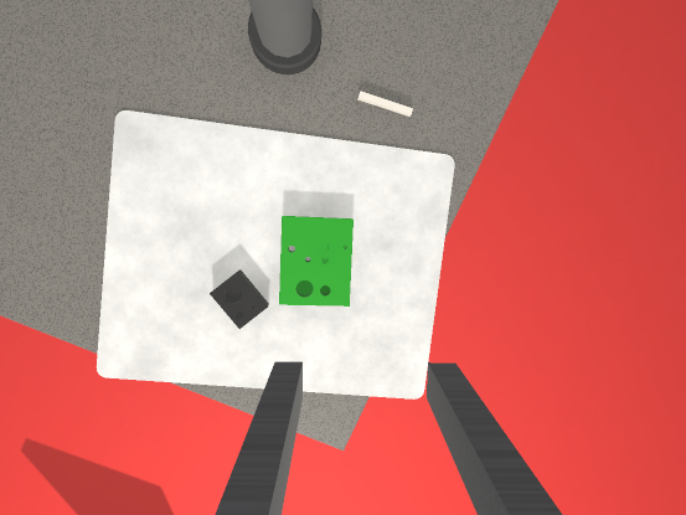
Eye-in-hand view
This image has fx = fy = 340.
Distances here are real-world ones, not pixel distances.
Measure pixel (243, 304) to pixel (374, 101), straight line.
Approximately 0.312 m.
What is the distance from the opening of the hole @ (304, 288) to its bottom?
Approximately 0.012 m.
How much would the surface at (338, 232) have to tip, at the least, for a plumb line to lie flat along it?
Approximately 90°.
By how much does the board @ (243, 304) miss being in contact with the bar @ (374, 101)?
Approximately 0.272 m.
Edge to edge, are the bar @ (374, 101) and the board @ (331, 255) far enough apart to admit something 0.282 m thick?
No.
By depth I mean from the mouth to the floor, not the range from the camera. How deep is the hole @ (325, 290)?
Approximately 0.014 m.
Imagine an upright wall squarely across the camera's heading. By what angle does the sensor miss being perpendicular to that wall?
Approximately 9°.
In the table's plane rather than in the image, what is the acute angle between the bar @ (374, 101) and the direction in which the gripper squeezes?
Approximately 16°.
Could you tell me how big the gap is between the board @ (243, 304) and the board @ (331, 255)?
Approximately 0.015 m.
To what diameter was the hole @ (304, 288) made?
Approximately 0.022 m.
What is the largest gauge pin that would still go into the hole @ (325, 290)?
Approximately 0.014 m.
